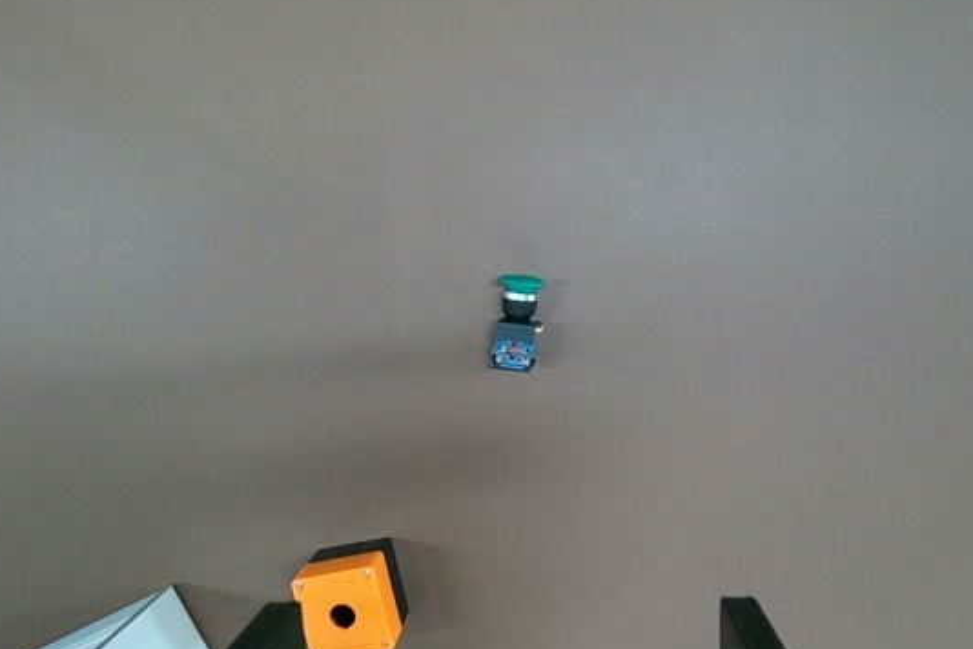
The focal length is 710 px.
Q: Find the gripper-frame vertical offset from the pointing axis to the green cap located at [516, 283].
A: 2.7 in up
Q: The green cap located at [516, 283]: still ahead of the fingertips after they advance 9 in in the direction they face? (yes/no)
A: yes
